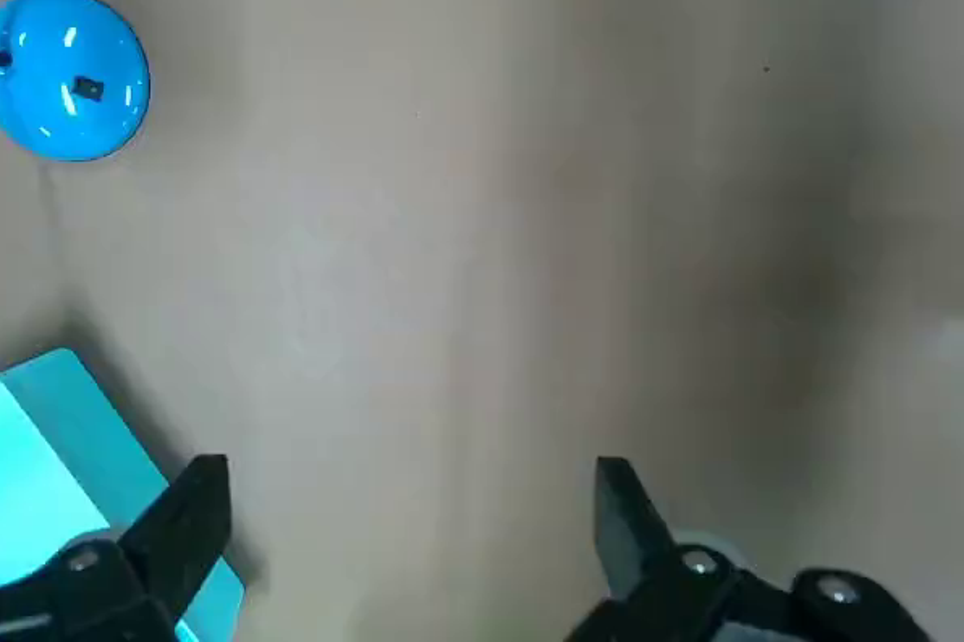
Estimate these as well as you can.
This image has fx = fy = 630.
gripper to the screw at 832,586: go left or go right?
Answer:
Right
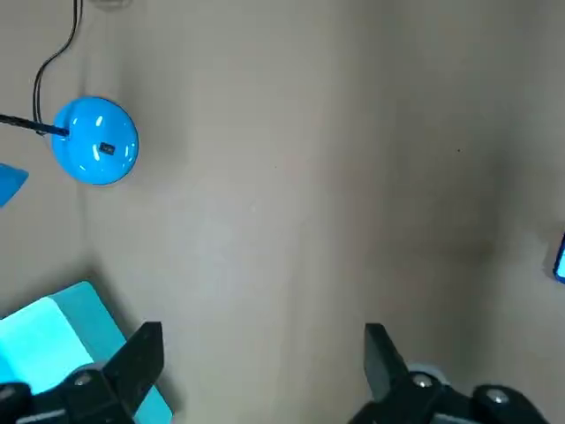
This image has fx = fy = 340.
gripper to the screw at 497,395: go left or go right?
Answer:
Right
